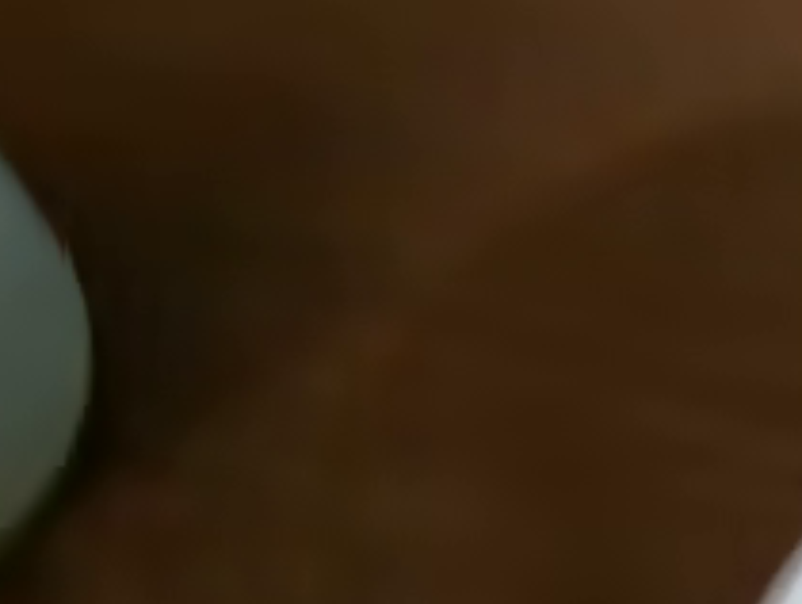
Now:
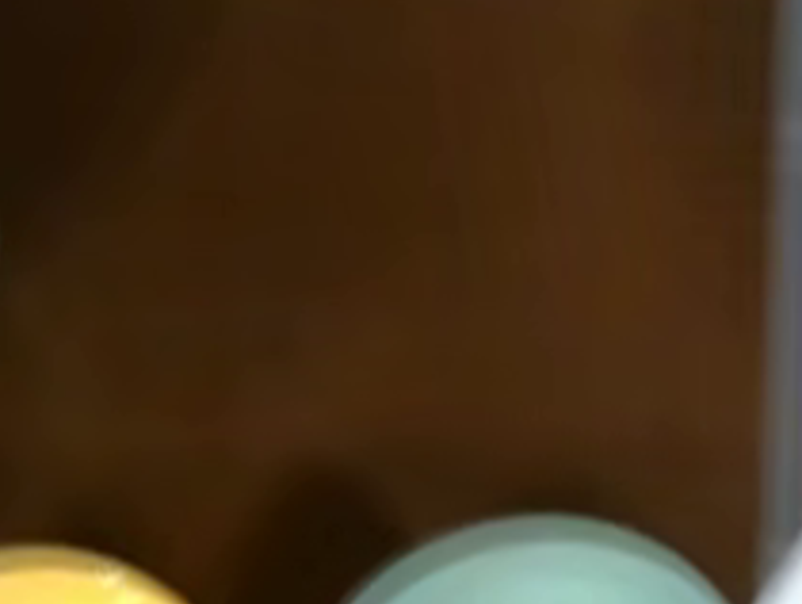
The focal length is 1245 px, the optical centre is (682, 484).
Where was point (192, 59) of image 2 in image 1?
[622, 132]
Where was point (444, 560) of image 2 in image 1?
out of view
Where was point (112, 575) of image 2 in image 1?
out of view
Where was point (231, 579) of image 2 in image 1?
out of view
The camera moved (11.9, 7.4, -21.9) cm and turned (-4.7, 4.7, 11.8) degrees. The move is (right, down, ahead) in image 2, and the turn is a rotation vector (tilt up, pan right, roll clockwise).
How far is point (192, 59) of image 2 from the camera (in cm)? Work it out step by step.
Same point in image 1: (622, 132)
Lens distortion: small
Without the rotation = (622, 132) rotated by (4.7, -4.7, -11.8) degrees = (432, 47)
Parallax in x = 432 - 192 = 240 px
Pixels from centre = 432 - 682 = -250 px
Depth = (focal length · move right - pixels from centre · move ahead) / parallax = (1245 · 11.9 - (-250) · (-21.9)) / 240 = (14815.5 - 5475) / 240 = 9340.5 / 240 = 38.9 cm
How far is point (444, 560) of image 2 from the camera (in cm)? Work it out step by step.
Same point in image 1: out of view, so can't triangulate
Depth ≈ 31.0 cm
